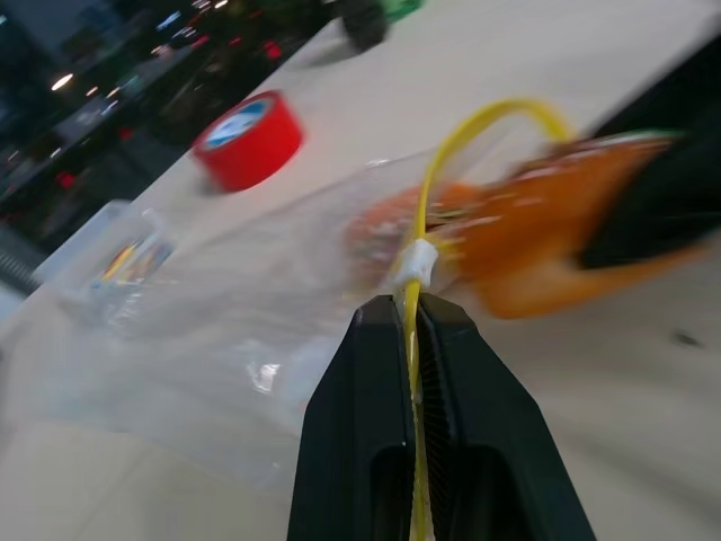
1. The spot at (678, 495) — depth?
about 12.5 cm
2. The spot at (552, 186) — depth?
about 11.7 cm
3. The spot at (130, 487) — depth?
about 22.8 cm
